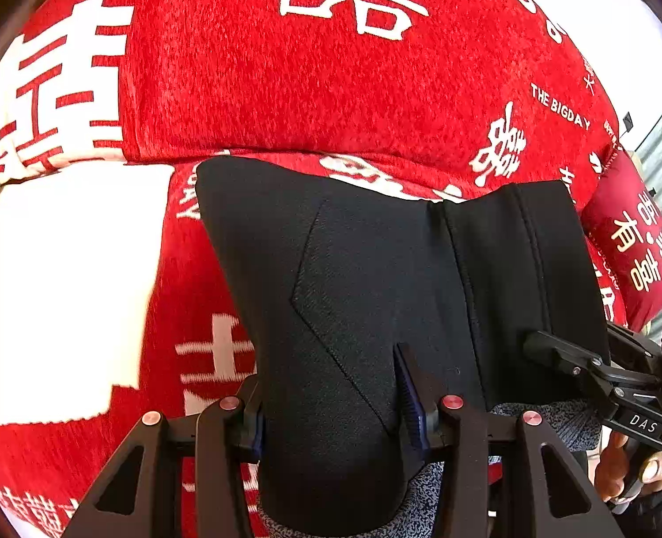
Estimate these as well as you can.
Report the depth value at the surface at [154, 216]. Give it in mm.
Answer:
261 millimeters
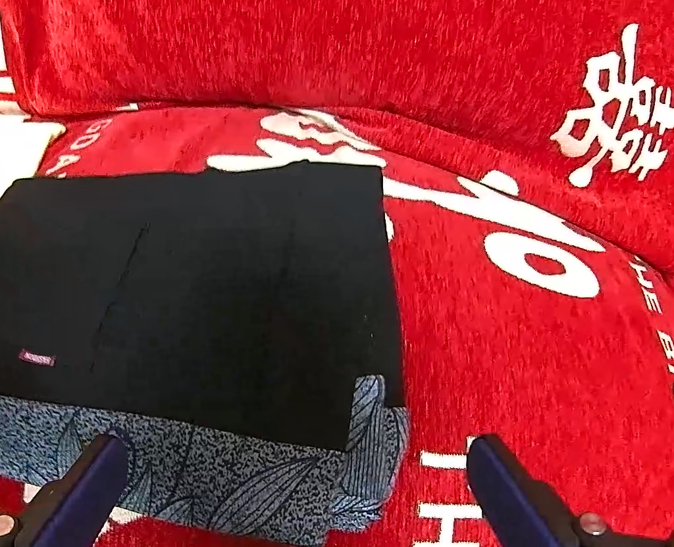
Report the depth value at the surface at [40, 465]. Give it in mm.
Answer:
125 millimeters
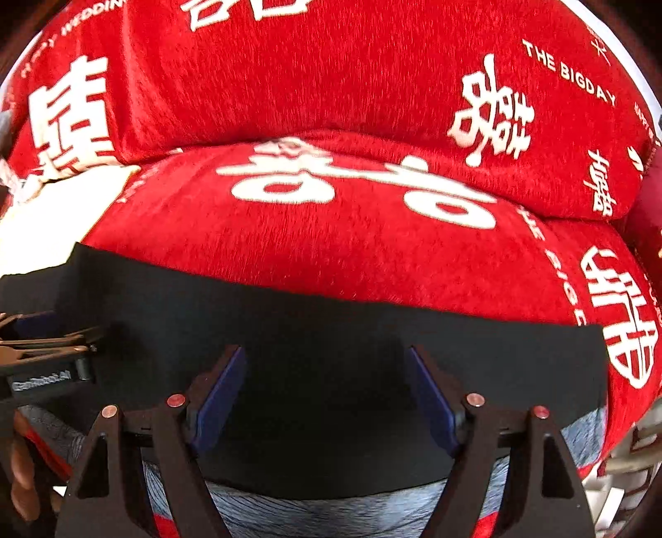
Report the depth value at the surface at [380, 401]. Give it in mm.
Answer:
131 millimeters
